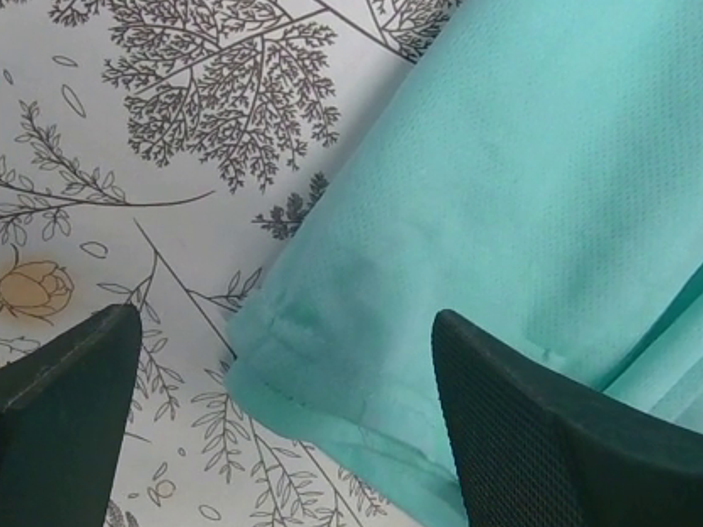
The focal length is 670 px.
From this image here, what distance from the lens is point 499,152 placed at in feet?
0.612

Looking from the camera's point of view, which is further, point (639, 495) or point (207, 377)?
point (207, 377)

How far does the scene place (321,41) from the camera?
16.6cm

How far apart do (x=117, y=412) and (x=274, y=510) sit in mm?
94

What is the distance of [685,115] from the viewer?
0.638 ft

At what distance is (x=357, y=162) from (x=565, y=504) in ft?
0.362

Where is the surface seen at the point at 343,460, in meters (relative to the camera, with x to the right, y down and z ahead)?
(-0.003, 0.060, 0.205)

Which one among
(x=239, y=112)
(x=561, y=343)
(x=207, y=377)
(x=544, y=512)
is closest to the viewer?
(x=544, y=512)

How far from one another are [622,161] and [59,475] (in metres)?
0.167

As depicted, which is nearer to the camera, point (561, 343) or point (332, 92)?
point (332, 92)

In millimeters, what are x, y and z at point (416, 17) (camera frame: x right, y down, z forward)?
(16, -63, 169)

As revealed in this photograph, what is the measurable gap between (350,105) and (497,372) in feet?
0.302

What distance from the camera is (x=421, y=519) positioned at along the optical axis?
0.219 m

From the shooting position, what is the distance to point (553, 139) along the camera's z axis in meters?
0.188

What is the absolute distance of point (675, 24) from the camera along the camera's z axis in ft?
0.606

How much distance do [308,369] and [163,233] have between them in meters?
0.054

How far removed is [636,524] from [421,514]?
0.163m

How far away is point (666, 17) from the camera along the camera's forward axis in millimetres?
184

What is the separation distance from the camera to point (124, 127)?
16.2 centimetres

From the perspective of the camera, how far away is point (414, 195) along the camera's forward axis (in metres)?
0.180

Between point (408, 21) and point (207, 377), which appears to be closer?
point (408, 21)

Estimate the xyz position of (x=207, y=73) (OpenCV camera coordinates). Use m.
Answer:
(-0.036, -0.048, 0.163)

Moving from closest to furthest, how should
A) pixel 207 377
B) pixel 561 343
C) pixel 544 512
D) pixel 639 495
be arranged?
1. pixel 639 495
2. pixel 544 512
3. pixel 207 377
4. pixel 561 343
